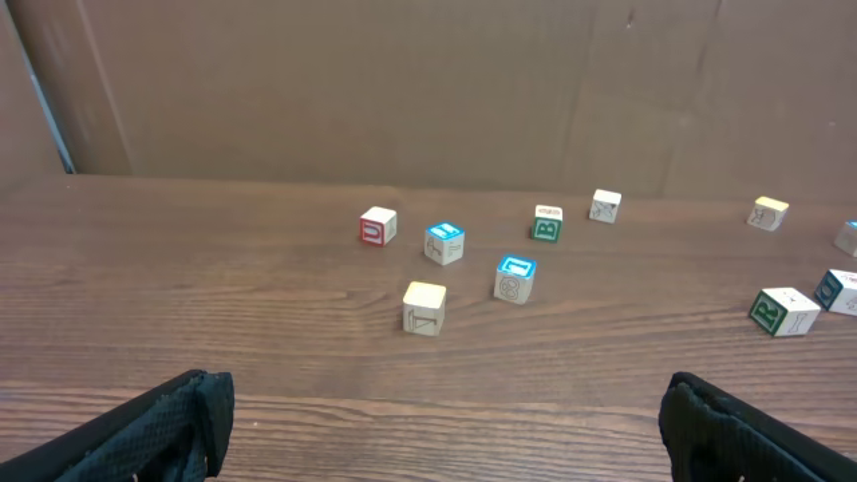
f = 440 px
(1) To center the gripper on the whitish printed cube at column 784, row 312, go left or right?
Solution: right
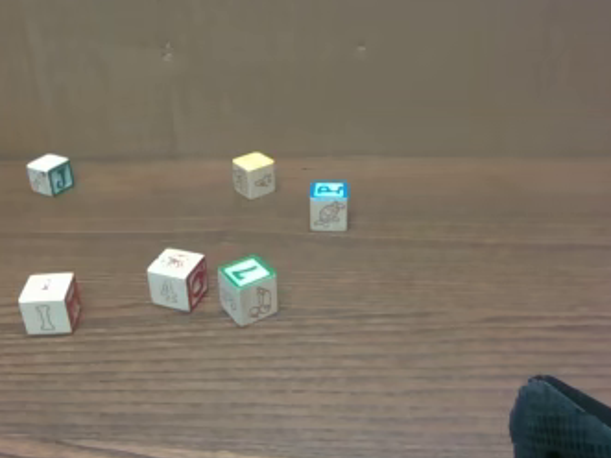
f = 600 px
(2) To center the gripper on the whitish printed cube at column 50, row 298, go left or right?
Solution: left
